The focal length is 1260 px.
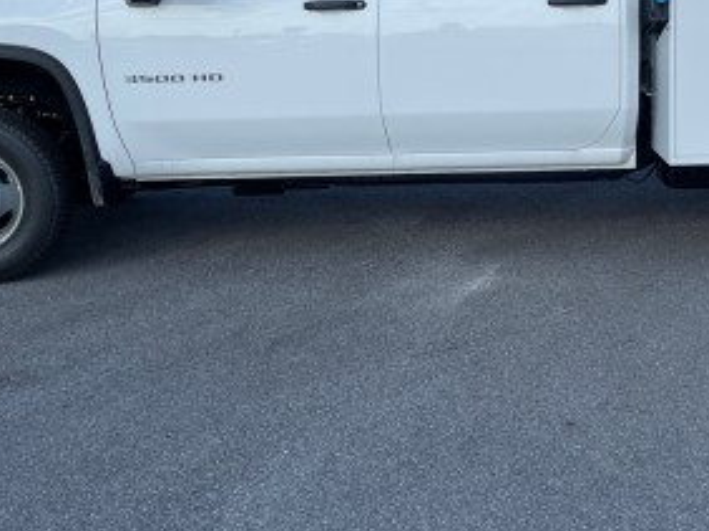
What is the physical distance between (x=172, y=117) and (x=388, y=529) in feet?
8.97

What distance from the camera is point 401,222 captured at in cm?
720

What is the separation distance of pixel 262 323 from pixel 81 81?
54.5 inches

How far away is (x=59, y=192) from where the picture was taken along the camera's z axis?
6.12 meters

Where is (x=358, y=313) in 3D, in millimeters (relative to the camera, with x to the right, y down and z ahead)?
(21, 206, 5646)

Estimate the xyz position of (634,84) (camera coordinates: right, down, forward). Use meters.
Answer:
(1.30, -0.84, 5.73)

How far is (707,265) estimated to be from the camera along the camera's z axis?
6.12m

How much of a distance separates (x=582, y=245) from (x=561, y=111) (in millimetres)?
1050

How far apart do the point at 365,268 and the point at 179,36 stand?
1.46m

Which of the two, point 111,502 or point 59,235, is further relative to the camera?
point 59,235

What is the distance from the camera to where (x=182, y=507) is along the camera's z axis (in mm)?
3932

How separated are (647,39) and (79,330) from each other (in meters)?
2.88

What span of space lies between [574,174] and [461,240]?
0.96m

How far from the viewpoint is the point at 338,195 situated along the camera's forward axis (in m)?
7.95

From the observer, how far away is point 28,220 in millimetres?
6135

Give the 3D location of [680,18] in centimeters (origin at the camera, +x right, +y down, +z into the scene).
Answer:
(144, -109, 544)

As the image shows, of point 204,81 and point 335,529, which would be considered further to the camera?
point 204,81

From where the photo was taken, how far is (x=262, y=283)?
20.3ft

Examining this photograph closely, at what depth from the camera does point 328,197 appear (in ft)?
25.9

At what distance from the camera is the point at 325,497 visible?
394 centimetres
